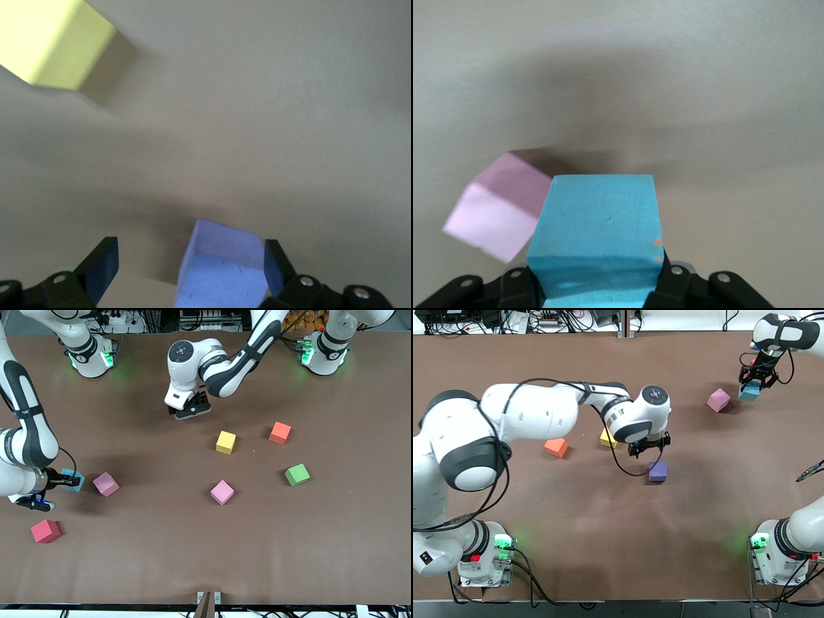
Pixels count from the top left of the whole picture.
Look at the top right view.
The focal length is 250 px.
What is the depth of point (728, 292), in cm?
9.6
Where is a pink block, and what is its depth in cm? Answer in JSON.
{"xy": [499, 205], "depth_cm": 19.3}
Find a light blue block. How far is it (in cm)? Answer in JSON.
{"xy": [596, 240], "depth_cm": 11.7}
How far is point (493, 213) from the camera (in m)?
0.196
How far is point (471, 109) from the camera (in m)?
0.219
